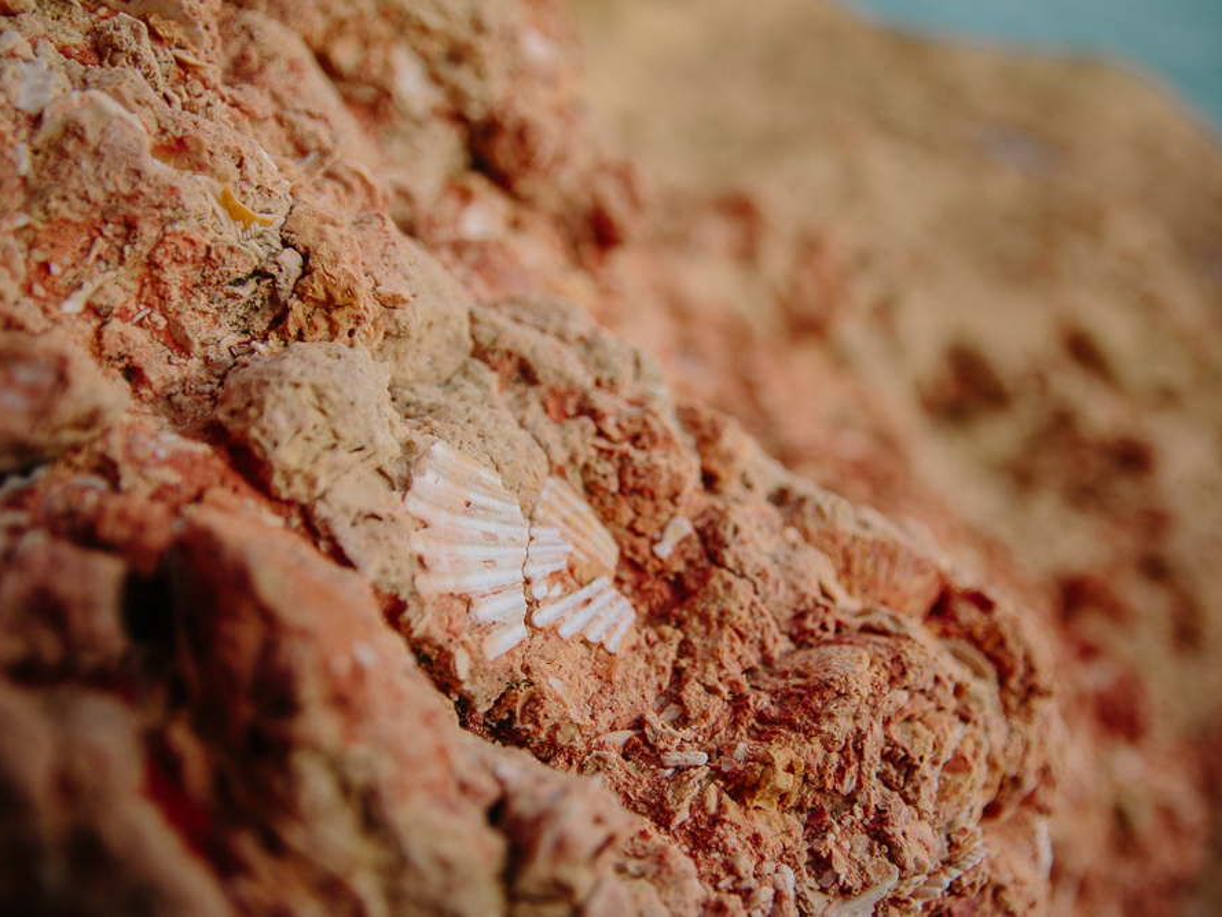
(1) The white scallop fossil located at x=514, y=554, length end to end?
Solution: 45 millimetres.
